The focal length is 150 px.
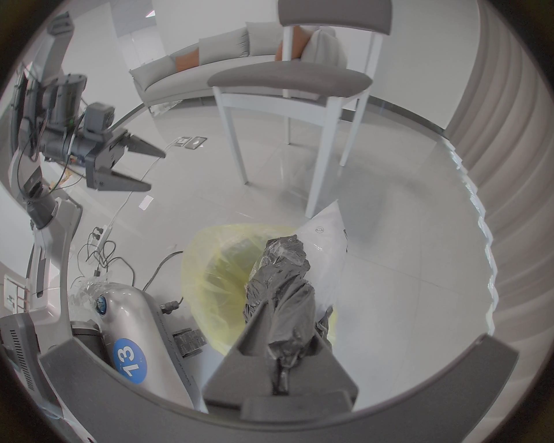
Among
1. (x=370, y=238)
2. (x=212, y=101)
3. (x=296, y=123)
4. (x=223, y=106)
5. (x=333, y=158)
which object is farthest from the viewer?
(x=212, y=101)

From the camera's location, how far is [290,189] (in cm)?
62.2

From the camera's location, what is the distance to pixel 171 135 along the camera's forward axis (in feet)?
3.289

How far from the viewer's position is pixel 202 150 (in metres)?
0.819

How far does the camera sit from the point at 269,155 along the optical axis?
0.737 metres

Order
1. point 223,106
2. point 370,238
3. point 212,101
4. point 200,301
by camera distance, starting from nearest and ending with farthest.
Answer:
1. point 200,301
2. point 223,106
3. point 370,238
4. point 212,101

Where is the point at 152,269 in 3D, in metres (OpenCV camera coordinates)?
(-0.505, 0.197, 0.486)

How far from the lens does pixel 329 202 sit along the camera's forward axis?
0.589 metres

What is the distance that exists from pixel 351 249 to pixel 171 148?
1271 millimetres

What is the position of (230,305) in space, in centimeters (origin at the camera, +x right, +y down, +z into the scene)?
(-8.6, 15.9, 25.3)

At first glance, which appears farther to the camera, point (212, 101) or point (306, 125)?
point (212, 101)

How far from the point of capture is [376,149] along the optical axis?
29.16 inches

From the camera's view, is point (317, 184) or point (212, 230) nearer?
point (212, 230)

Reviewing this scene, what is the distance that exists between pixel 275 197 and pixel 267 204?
0.051m

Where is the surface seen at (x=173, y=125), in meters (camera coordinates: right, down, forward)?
(-0.983, -0.928, 1.103)

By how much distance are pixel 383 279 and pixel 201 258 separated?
54.5 cm

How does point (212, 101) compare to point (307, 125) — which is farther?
point (212, 101)

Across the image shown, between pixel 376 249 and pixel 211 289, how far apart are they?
20.99 inches

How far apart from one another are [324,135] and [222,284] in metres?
0.353

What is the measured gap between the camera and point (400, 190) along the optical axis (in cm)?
58.7

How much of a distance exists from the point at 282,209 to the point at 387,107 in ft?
5.742

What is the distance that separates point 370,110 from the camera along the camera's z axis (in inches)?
41.10

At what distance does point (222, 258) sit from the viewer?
0.258 meters
